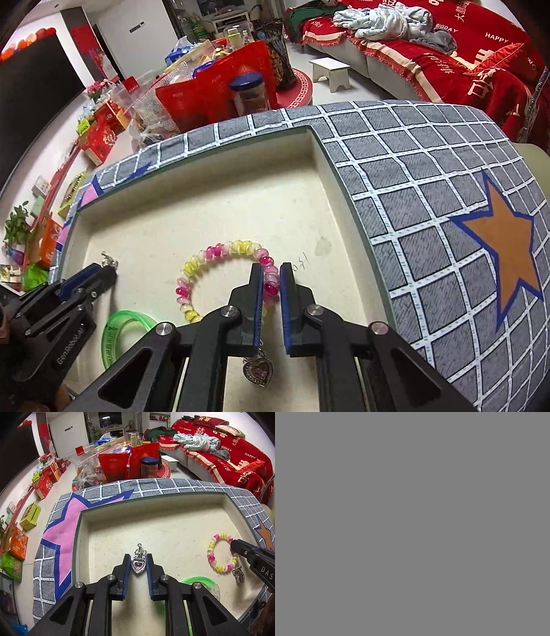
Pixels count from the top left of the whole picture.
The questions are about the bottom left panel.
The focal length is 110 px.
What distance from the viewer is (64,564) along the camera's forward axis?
12.8cm

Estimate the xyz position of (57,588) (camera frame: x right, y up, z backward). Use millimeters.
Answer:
(-123, -88, -106)

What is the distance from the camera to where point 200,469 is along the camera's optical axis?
0.914 meters

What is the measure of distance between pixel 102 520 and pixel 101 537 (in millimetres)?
25

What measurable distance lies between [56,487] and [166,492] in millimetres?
2115

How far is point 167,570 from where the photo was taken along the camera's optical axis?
12.3cm

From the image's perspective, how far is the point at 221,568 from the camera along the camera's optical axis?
0.107 metres

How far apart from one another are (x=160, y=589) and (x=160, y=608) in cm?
5.7

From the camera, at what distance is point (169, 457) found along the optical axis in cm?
130.3

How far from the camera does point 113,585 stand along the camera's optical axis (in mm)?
71

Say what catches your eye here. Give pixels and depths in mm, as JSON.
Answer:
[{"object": "cream tray", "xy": [154, 522], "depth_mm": 163}, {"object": "jar", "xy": [149, 467], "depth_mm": 468}, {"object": "pink stone", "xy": [138, 565], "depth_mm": 124}]

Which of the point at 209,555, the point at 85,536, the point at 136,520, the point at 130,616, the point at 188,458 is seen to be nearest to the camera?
the point at 130,616

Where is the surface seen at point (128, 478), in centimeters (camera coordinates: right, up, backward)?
(-4.9, 26.0, -49.2)

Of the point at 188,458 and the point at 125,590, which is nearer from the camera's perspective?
the point at 125,590

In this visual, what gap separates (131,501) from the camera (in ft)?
0.485

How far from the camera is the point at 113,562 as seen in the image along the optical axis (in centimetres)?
13.2

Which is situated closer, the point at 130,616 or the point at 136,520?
the point at 130,616

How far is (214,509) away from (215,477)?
949mm
